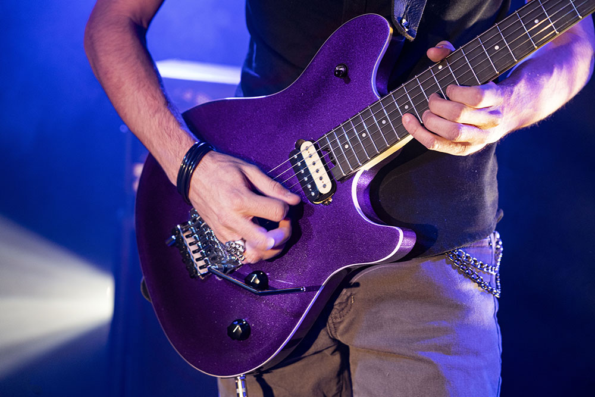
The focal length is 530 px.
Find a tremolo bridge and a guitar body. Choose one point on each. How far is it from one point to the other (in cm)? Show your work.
Tremolo bridge: pixel (216, 257), depth ≈ 63.1 cm
Guitar body: pixel (312, 223), depth ≈ 59.5 cm
Difference in the image plane ≈ 12.1 cm
Depth difference = 63.1 - 59.5 = 3.6 cm
Straight-line distance = √(difference in the image plane² + depth difference²) = √(12.1² + 3.6²) = 12.6 cm
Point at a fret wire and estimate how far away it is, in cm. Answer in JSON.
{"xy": [341, 149], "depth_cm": 57.3}
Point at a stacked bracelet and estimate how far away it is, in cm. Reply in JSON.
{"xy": [190, 166], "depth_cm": 61.8}
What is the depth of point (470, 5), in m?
0.585
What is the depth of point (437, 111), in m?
0.501
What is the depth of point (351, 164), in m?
0.566
